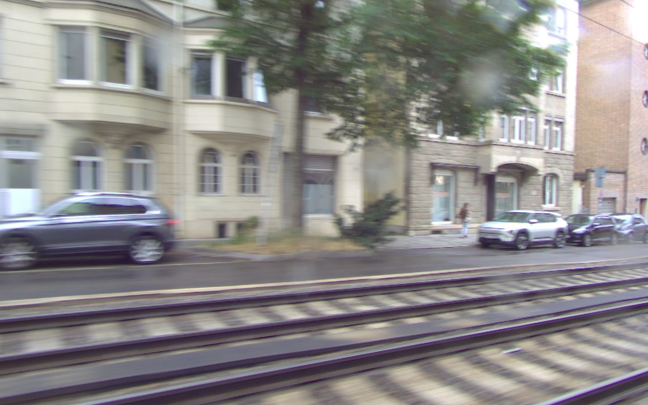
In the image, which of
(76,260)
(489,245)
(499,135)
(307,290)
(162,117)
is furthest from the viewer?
(499,135)

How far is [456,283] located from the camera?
9.46 m

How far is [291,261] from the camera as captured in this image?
41.2ft

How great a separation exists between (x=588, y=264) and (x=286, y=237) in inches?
325

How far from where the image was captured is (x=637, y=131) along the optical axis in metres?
34.6

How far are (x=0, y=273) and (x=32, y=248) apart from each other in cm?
74

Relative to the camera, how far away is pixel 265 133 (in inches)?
676

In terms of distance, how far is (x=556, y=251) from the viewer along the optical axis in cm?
1717

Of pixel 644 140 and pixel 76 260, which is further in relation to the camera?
pixel 644 140

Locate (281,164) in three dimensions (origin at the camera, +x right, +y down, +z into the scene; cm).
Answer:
(-174, -146, 1815)

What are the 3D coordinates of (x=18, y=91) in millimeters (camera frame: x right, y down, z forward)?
(-9002, -3151, 12741)

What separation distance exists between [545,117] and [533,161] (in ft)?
13.9

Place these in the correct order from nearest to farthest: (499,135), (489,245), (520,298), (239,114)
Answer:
(520,298) → (239,114) → (489,245) → (499,135)

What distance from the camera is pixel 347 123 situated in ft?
52.3

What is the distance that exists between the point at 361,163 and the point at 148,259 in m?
15.7

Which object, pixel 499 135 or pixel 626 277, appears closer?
pixel 626 277

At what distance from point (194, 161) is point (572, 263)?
1236cm

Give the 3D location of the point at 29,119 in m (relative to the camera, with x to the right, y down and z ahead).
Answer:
(-8.79, -2.38, 12.91)

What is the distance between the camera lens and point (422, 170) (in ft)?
73.0

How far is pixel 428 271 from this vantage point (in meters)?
10.1

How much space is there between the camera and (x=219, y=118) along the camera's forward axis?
1578 cm

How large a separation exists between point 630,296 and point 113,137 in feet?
46.0

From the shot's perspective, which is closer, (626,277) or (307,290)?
(307,290)
